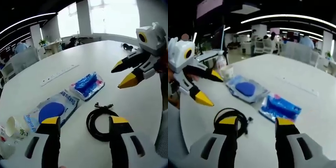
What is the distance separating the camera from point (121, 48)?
873mm

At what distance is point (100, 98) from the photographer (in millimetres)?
275

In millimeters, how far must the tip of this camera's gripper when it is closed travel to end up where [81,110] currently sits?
125

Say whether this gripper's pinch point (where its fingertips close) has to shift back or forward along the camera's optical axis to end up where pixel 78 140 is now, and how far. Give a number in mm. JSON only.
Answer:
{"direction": "forward", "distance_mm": 41}

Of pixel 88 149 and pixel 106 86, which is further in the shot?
pixel 106 86

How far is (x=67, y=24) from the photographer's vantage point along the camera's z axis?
2.701 metres

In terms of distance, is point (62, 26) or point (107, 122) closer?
point (107, 122)

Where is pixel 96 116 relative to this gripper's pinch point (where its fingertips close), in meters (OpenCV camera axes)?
(0.046, 0.048, 0.092)

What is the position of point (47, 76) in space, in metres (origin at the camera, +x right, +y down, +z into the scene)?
(-0.245, -0.054, 0.448)

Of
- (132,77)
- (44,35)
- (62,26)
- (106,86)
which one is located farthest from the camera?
(44,35)

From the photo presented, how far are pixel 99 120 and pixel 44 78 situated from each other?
0.408m

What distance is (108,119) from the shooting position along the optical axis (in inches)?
8.10

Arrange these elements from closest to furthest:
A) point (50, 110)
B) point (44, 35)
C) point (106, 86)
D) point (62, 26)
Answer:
point (50, 110) → point (106, 86) → point (62, 26) → point (44, 35)

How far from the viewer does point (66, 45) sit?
235.0 cm

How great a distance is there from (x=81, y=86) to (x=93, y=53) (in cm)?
52.5

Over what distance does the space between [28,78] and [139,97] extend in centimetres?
71.8

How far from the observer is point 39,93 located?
32.4 centimetres

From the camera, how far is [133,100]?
0.244 m

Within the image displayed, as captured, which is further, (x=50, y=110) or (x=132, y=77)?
(x=50, y=110)

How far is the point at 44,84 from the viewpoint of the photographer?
1.244ft

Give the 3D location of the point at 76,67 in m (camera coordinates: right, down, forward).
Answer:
(-0.052, -0.109, 0.485)

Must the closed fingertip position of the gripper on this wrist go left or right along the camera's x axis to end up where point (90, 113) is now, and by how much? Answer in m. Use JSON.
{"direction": "right", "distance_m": 0.026}

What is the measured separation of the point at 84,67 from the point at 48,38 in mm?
5605

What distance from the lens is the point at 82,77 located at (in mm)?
390

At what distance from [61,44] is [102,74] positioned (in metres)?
2.451

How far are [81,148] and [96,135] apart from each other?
2.20 inches

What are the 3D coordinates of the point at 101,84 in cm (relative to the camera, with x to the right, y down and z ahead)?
(7.9, 0.2, 32.5)
